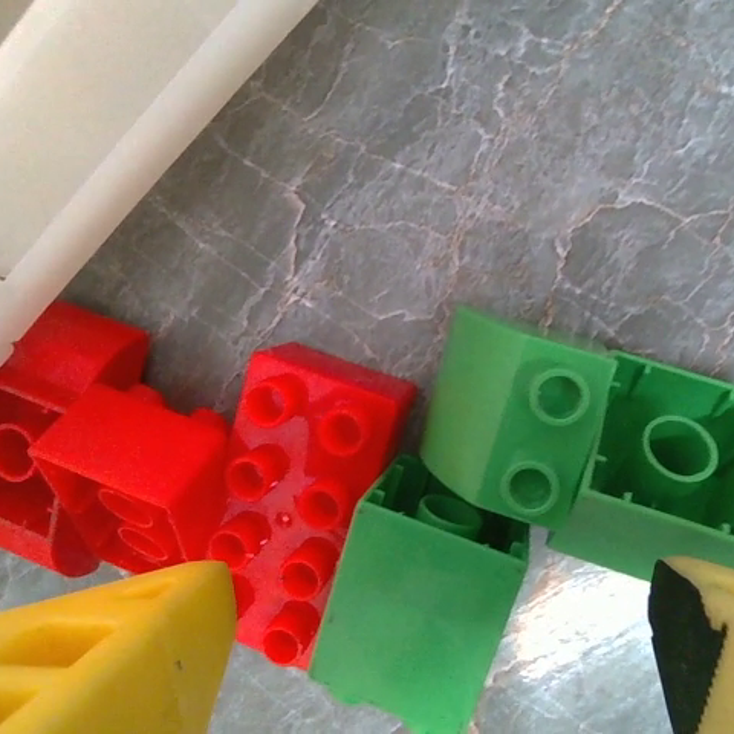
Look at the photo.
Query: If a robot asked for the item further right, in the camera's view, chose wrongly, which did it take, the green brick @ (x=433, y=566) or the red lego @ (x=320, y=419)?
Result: the red lego
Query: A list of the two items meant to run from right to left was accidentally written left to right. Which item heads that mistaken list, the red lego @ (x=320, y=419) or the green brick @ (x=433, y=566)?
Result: the red lego
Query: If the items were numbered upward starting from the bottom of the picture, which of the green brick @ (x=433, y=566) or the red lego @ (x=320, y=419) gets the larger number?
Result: the red lego
